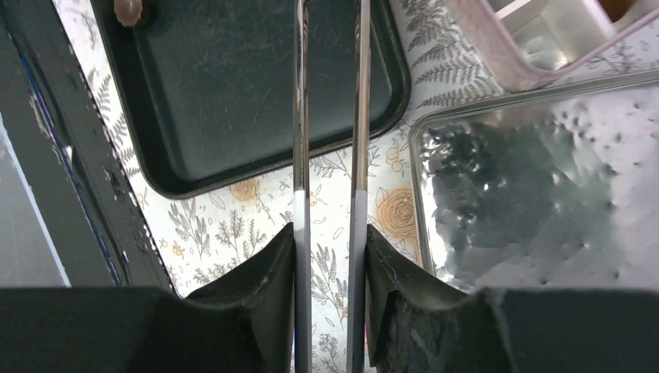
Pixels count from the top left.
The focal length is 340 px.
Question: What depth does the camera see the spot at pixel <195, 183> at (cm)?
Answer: ~30.1 centimetres.

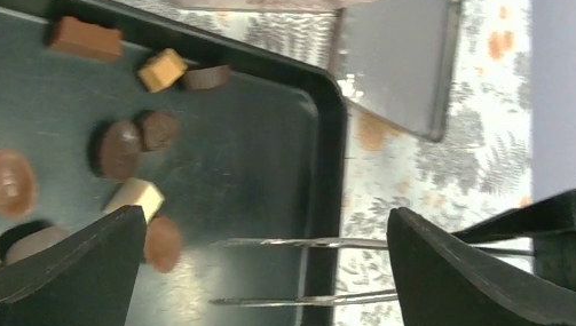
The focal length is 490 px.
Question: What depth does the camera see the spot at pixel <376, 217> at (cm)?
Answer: ~47.9 centimetres.

